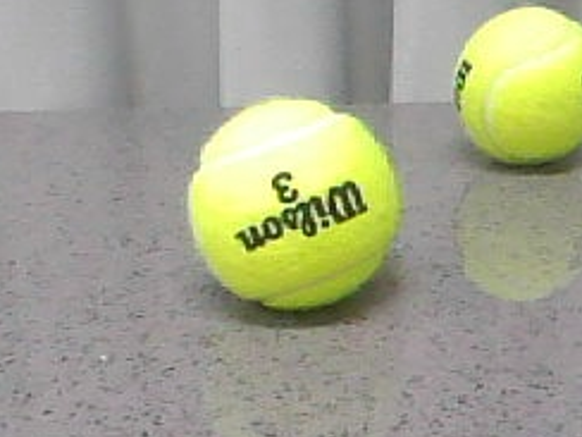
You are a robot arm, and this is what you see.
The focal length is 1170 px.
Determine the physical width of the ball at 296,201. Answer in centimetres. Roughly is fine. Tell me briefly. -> The real-world width of the ball at 296,201 is close to 7 centimetres.
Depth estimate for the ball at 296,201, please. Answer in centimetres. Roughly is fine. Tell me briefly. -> The distance between the lens and the ball at 296,201 is 37 centimetres.
